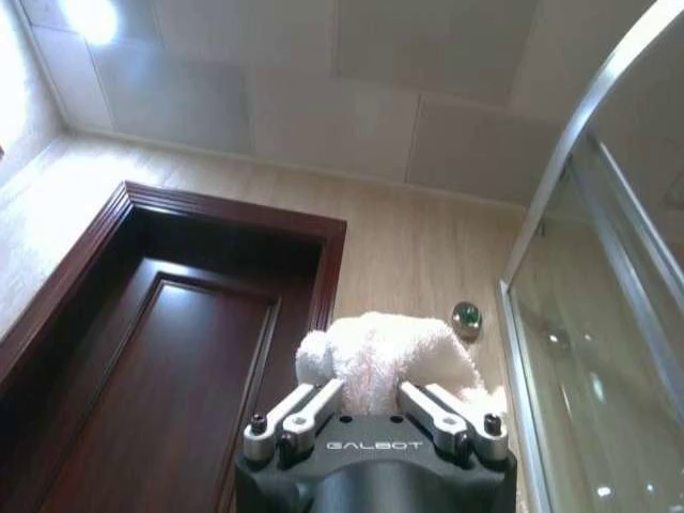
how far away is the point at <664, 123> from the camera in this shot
~111.3 cm.
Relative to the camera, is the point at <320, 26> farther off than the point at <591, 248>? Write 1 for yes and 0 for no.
1
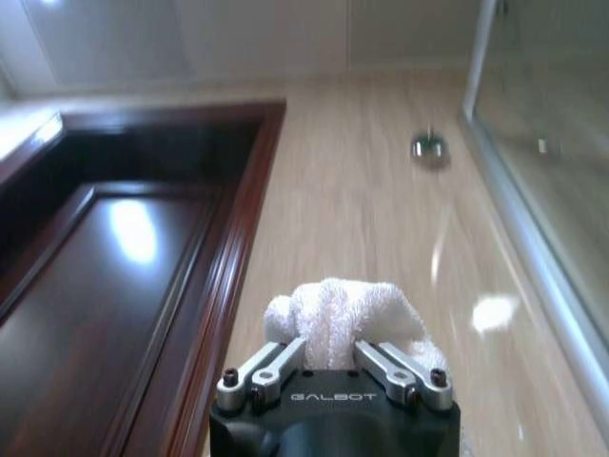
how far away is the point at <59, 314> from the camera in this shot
~74.5 cm.
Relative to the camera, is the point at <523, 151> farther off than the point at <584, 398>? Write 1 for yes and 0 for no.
1
